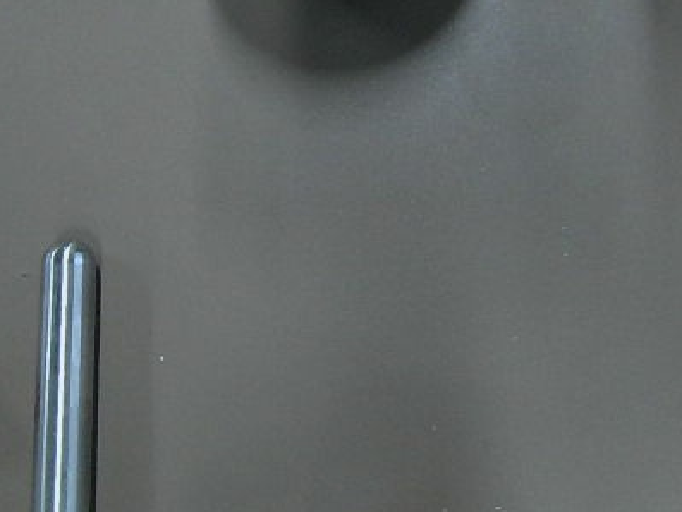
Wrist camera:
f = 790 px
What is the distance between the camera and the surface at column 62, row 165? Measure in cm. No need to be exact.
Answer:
about 39 cm
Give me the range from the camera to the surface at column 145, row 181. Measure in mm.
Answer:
about 384 mm
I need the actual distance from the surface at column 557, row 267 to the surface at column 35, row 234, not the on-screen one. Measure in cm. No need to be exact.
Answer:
about 25 cm
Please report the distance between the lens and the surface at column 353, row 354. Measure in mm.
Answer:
about 362 mm
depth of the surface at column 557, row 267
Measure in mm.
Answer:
about 355 mm
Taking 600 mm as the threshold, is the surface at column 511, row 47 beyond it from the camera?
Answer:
nope
